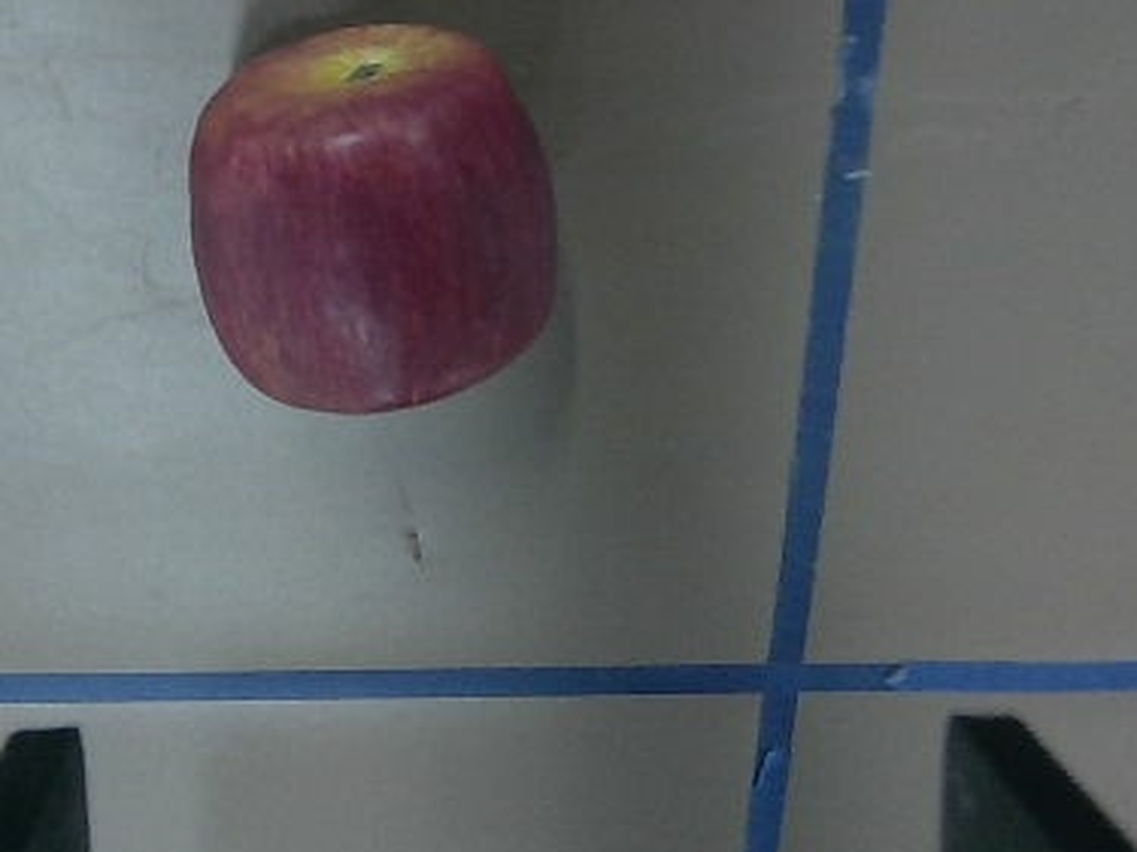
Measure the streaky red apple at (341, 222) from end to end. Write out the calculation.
Physical size ~ 7.2 cm
Edge pixels: (192, 244), (549, 193)
Apparent size = sqrt((549 - 192)**2 + (244 - 193)**2) = 361 px
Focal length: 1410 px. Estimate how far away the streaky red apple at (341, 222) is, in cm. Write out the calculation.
Depth = focal length * physical size / apparent size = 1410 * 7.2 / 361 = 28.1 cm
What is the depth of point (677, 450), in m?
0.36
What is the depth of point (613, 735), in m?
0.40
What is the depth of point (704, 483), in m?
0.37
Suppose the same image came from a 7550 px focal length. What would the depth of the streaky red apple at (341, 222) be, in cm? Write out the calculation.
Depth = focal length * physical size / apparent size = 7550 * 7.2 / 361 = 150.6 cm
